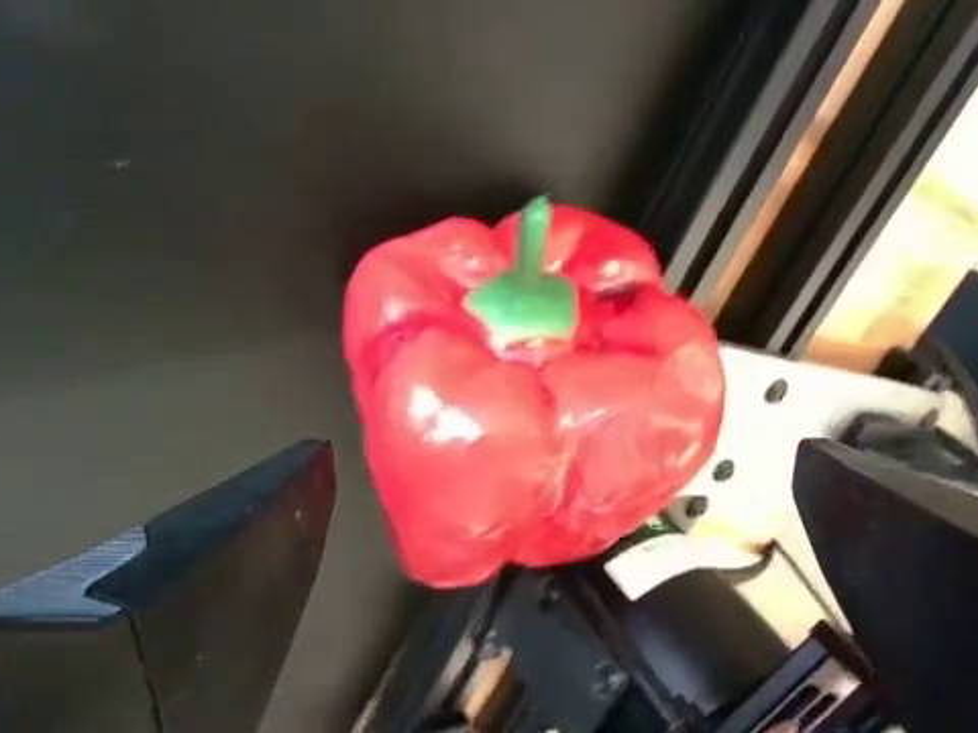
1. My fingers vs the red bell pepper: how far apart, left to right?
left by 0.9 centimeters
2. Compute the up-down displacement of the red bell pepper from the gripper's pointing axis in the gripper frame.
up by 1.3 centimeters
